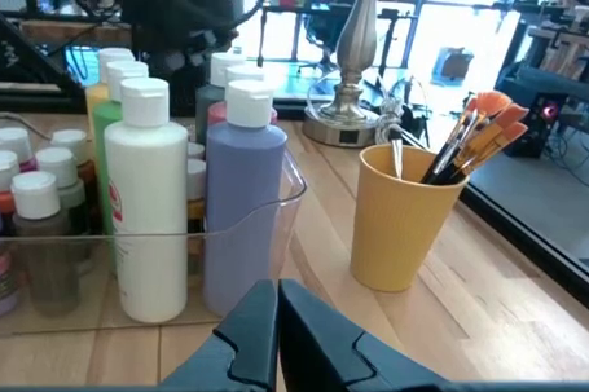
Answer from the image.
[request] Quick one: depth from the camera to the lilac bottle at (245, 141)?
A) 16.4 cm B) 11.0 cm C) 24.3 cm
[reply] C
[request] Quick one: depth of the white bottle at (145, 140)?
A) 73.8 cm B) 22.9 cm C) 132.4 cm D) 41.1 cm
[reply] B
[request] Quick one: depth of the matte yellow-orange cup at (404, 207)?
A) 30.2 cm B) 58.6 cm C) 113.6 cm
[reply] A
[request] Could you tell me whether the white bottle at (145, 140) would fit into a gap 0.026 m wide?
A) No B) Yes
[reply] A
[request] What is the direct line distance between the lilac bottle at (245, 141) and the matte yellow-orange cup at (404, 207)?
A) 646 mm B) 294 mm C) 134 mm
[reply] C
